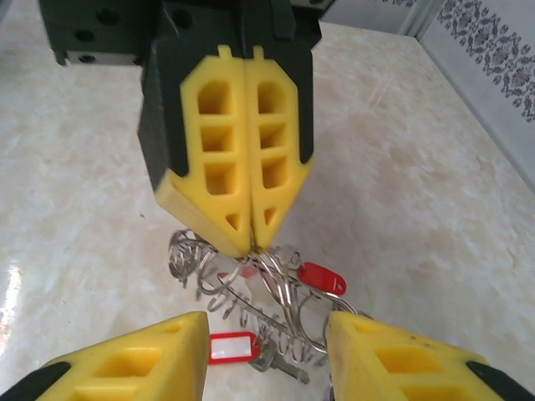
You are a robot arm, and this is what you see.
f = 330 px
Please report the left/right offset of the silver blade at (x=288, y=368) from the gripper. Report lengths in millimetres.
Right 16mm.

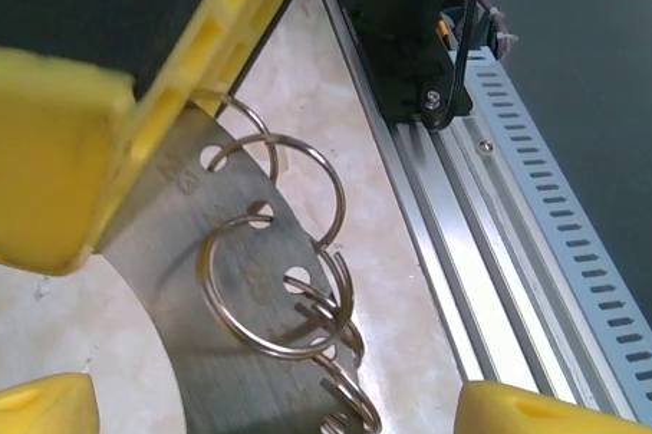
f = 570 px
Please report the left/right offset of the rail at (x=513, y=268) from the gripper. Report lengths in millimetres.
Right 146mm.

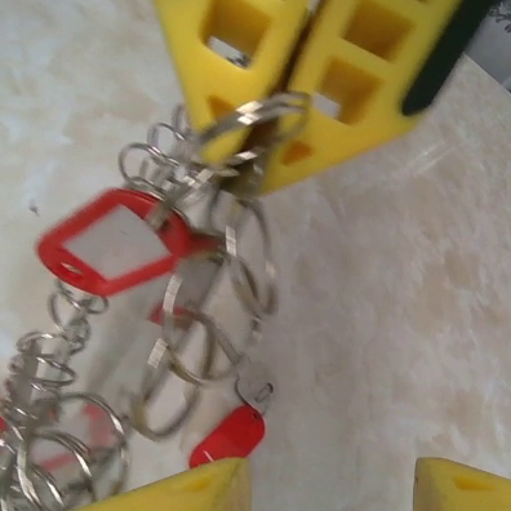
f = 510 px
Please report the left/right offset of the keys at (x=111, y=244) from the gripper. Report lengths in millimetres.
Left 48mm.

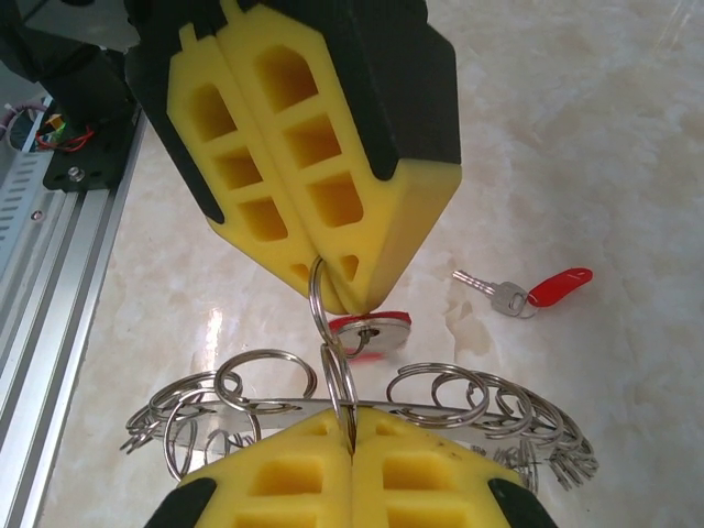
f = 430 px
Please report the left/right offset of the red tag at (x=562, y=287) from the gripper. Report lengths in millimetres.
Right 143mm.

